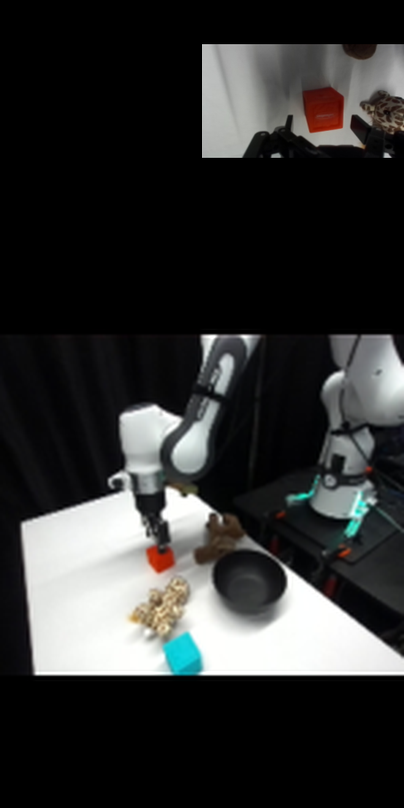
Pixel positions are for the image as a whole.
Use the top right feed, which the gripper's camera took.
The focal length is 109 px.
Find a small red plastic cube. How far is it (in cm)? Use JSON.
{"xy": [323, 109], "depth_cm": 15.8}
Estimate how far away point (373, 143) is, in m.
0.08
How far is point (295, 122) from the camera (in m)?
0.22
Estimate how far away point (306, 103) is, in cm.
15.5
